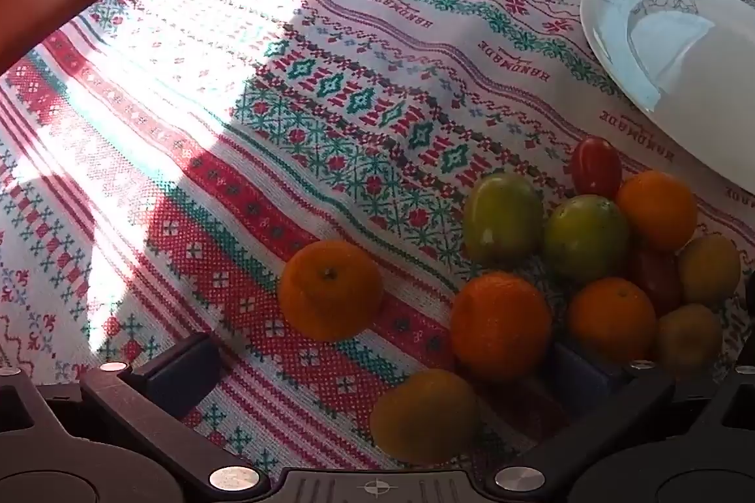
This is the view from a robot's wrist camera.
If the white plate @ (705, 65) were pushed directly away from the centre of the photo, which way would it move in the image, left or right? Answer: right
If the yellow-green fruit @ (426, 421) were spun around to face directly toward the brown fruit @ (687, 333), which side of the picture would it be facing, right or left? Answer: right
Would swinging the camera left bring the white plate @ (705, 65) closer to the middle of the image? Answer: no
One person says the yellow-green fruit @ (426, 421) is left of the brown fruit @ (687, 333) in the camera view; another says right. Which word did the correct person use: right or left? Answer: left
